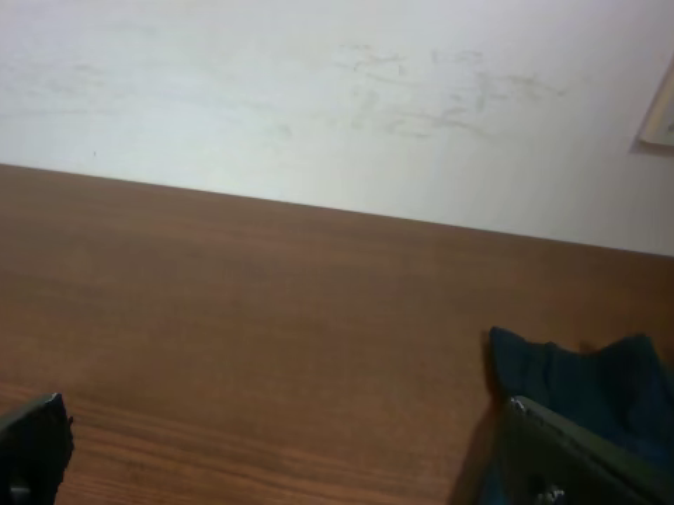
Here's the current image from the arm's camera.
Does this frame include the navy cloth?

Yes.

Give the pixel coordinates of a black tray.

I don't see the black tray anywhere in the frame.

